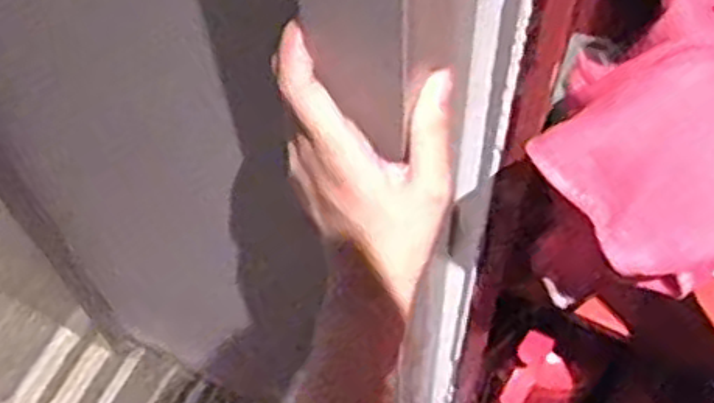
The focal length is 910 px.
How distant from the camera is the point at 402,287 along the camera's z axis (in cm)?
41.4

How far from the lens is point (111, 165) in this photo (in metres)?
1.32

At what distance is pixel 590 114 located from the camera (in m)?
0.41

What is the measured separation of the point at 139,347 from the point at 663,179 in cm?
127.7

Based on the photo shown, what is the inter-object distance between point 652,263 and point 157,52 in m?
0.90

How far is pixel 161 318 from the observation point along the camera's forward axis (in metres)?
1.48

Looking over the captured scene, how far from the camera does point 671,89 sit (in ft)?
1.30

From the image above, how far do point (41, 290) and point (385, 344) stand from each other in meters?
1.39

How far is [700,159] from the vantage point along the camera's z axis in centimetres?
40.0

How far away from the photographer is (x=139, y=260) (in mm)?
1422

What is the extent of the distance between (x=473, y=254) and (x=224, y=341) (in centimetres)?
89.5

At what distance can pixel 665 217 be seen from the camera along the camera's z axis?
1.337 feet

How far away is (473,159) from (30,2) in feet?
2.61

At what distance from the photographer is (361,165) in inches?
15.66

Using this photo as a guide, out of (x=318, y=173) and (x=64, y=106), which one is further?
(x=64, y=106)

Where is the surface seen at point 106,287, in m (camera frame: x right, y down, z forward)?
(-0.395, 0.134, 1.451)

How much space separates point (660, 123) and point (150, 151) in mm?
998

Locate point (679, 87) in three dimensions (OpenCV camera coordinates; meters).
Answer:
(0.142, -0.050, 0.395)

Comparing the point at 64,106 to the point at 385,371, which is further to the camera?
the point at 64,106

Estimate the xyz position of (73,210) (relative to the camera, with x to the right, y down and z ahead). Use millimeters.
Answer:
(-423, 13, 1373)
